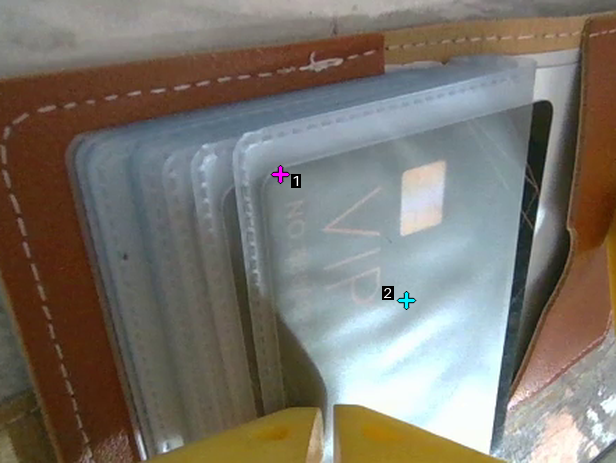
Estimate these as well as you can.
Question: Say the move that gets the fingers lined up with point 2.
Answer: 14 mm to the right, then 20 mm up

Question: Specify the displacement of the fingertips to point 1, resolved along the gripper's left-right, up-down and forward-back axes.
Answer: 6 mm to the left, then 47 mm up, then 0 mm back

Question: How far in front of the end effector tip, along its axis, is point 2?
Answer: 11 mm

